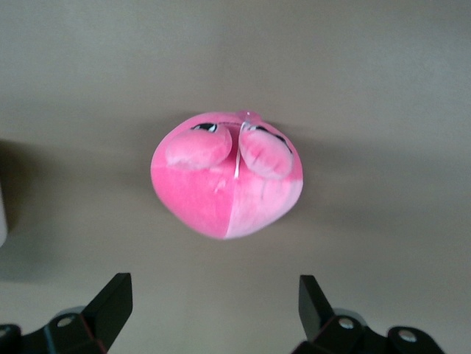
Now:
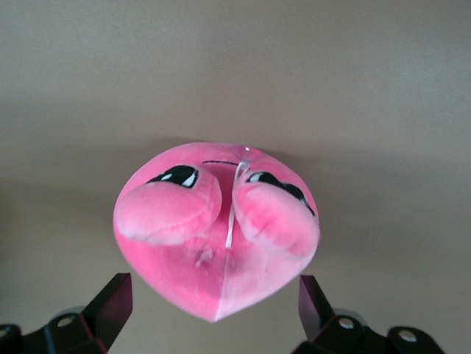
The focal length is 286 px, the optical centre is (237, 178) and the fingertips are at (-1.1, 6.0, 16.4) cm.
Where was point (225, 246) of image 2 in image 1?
[234, 177]
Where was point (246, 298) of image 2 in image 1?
[249, 216]
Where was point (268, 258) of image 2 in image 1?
[263, 186]
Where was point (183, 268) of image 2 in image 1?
[205, 195]
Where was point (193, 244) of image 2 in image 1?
[213, 177]
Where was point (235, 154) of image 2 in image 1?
[239, 117]
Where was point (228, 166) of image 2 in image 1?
[235, 126]
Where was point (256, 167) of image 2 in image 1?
[254, 126]
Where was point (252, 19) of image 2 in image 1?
[251, 19]
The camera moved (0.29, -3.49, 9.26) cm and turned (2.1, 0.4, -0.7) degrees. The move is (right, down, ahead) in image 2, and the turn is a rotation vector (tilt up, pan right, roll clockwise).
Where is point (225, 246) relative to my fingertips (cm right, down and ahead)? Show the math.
In image 1: (234, 177)
Lens distortion: small
Corrected for the turn = (234, 177) rotated by (-2.1, -0.4, 0.7) degrees = (232, 187)
Shift in y = 187 − 246 = -59 px
Pixels from centre = 187 − 178 = 9 px
Depth = (focal length × move down − pixels from centre × move ahead) ÷ shift = (286 × (-3.49) − 9 × 9.26) ÷ (-59) = (-998.14 − 83.34) ÷ (-59) = -1081.48 ÷ (-59) = 18.3 cm
Right of the camera = (x − centre x) × depth ÷ focal length = (225 − 237) × 18.3 ÷ 286 = -0.8 cm
Down from the camera = (y − centre y) × depth ÷ focal length = (246 − 178) × 18.3 ÷ 286 = 4.4 cm
Offset = (right, down, depth) − fingertips = (-0.8, 4.4, 18.3) − (-1.1, 6.0, 16.4) = (0.3, -1.6, 1.9) cm
Between the fingers? no
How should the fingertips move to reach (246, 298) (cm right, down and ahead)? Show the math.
In image 1: (249, 216)
Lens distortion: small
Corrected for the turn = (249, 216) rotated by (-2.1, -0.4, 0.7) degrees = (247, 227)
Shift in y = 227 − 298 = -71 px
Pixels from centre = 227 − 178 = 49 px
Depth = (focal length × move down − pixels from centre × move ahead) ÷ shift = (286 × (-3.49) − 49 × 9.26) ÷ (-71) = (-998.14 − 453.74) ÷ (-71) = -1451.88 ÷ (-71) = 20.4 cm
Right of the camera = (x − centre x) × depth ÷ focal length = (246 − 237) × 20.4 ÷ 286 = 0.6 cm
Down from the camera = (y − centre y) × depth ÷ focal length = (298 − 178) × 20.4 ÷ 286 = 8.6 cm
Offset = (right, down, depth) − fingertips = (0.6, 8.6, 20.4) − (-1.1, 6.0, 16.4) = (1.7, 2.6, 4.0) cm
Between the fingers? no
